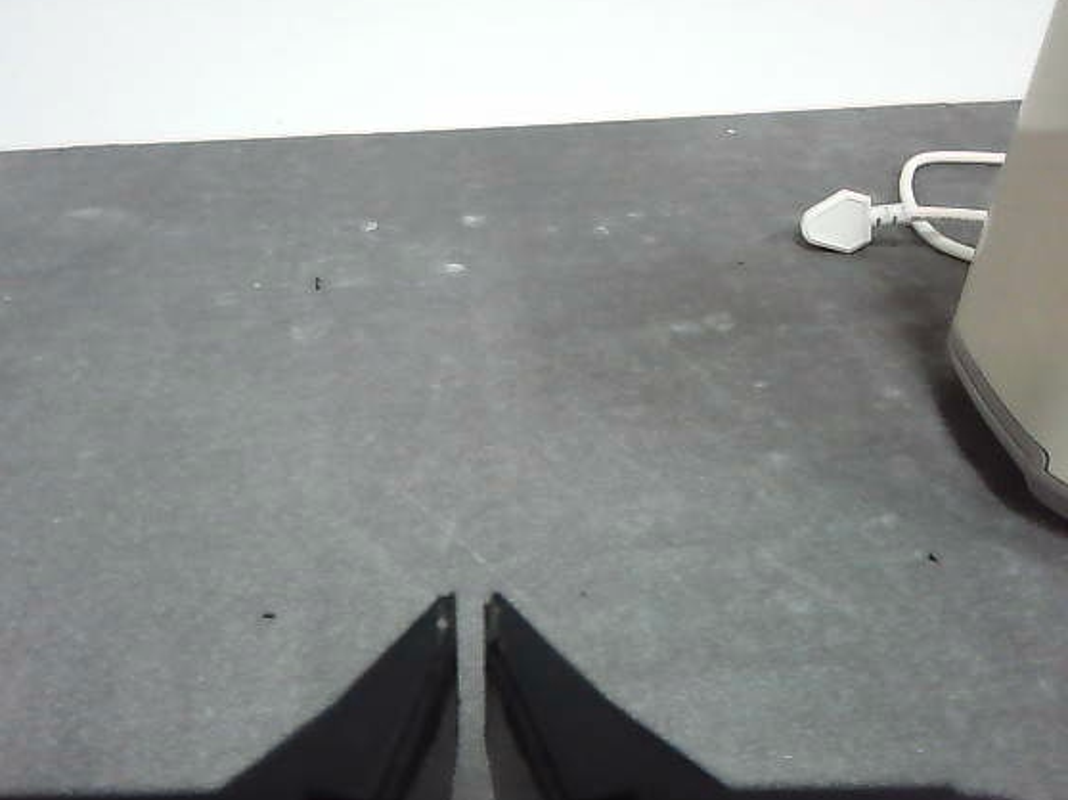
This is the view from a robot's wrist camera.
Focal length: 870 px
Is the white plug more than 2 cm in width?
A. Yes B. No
A. Yes
